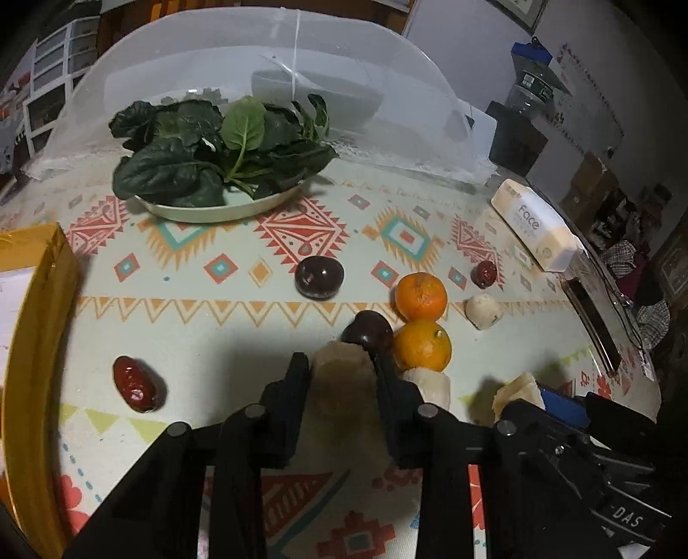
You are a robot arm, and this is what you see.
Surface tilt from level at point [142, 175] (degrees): 51
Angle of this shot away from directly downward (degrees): 43
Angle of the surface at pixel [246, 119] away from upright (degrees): 57
